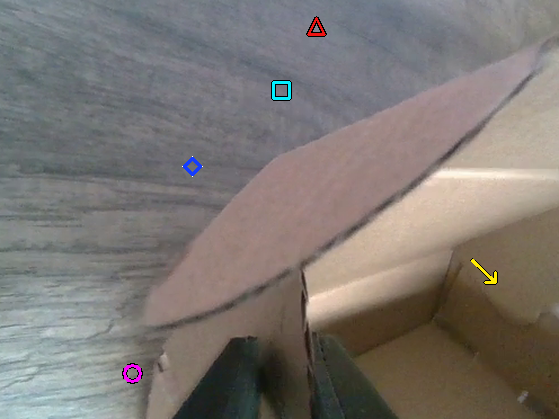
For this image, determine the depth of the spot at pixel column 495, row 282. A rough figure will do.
22 centimeters
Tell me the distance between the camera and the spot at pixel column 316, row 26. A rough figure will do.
24 centimeters
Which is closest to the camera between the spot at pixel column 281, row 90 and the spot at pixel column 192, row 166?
the spot at pixel column 192, row 166
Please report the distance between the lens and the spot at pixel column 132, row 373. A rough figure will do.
16 centimeters
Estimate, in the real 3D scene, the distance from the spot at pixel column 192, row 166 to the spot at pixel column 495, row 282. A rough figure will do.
16 centimeters
